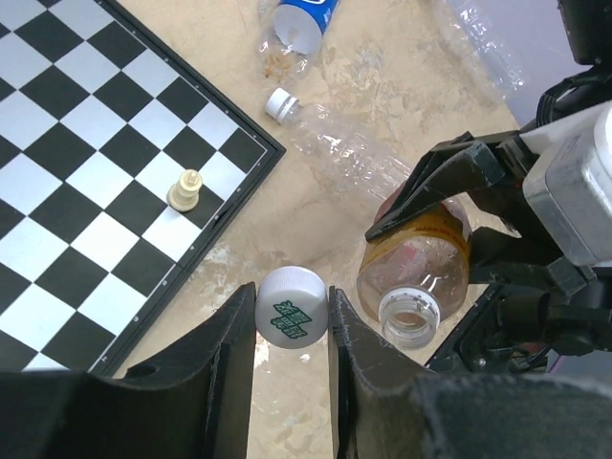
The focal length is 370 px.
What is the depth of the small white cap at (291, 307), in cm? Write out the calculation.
Real size: about 3.2 cm
Opposite edges: (291, 266), (291, 348)
Size in pixels = 348 - 266 = 82 px
Depth = focal length * real size / size in pixels = 370 * 3.2 / 82 = 14.4 cm
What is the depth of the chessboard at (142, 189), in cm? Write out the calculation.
Real size: about 27.8 cm
Opposite edges: (142, 25), (142, 334)
Size in pixels = 334 - 25 = 309 px
Depth = focal length * real size / size in pixels = 370 * 27.8 / 309 = 33.3 cm
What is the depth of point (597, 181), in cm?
12.3
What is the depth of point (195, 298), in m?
0.338
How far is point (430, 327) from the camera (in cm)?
18.9
